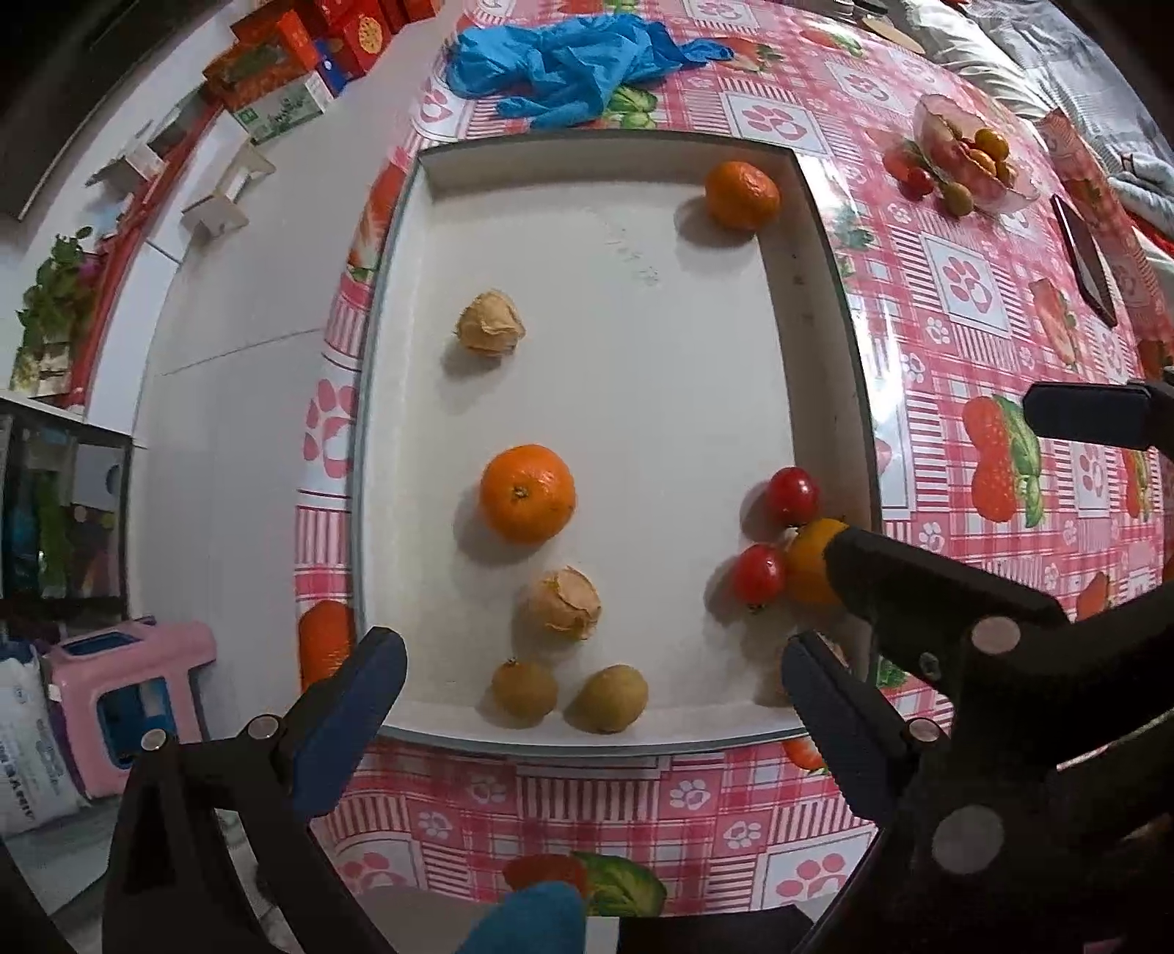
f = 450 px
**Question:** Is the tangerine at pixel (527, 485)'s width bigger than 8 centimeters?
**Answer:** No.

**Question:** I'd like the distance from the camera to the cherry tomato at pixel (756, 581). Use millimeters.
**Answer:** About 169 millimeters.

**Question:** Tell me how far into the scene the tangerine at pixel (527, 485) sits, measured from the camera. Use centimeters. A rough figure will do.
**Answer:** About 16 centimeters.

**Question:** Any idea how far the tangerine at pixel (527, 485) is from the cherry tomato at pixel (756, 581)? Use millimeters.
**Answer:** About 96 millimeters.

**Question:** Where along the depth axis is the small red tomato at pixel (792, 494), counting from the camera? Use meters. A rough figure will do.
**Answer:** About 0.17 meters.

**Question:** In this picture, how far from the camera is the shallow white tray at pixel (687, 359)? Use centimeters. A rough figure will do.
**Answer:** About 20 centimeters.

